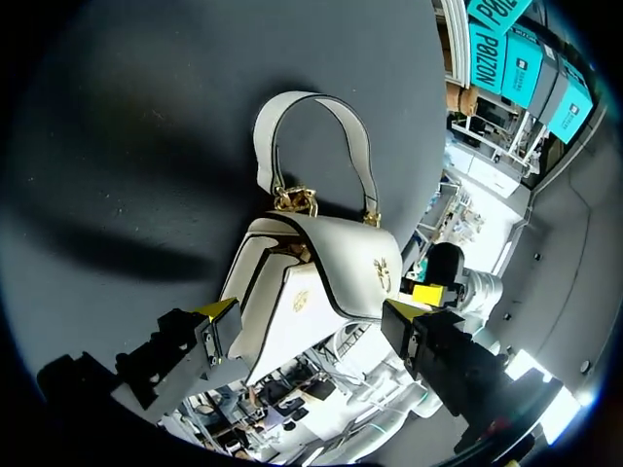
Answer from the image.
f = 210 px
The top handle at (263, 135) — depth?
3.6 inches
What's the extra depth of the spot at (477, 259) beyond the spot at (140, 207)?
151.0 inches
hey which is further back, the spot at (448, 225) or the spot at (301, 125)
the spot at (448, 225)
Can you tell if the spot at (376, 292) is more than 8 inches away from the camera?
no
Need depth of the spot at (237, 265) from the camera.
5.1 inches
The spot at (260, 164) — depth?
4.2 inches
